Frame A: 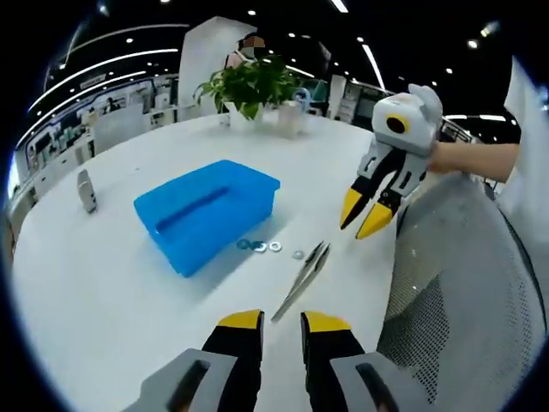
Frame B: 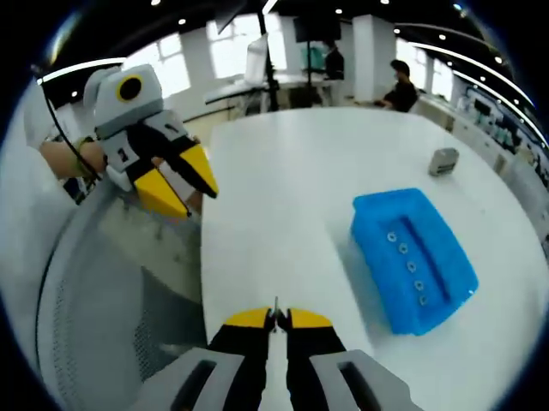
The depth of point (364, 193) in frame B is 28.2 centimeters.
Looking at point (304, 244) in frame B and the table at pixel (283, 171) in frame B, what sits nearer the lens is point (304, 244) in frame B.
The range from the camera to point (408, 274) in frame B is 17.6 centimeters.
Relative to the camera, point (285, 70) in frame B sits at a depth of 293.9 centimeters.
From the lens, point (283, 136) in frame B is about 45.8 centimeters away.
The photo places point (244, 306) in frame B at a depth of 18.1 centimeters.
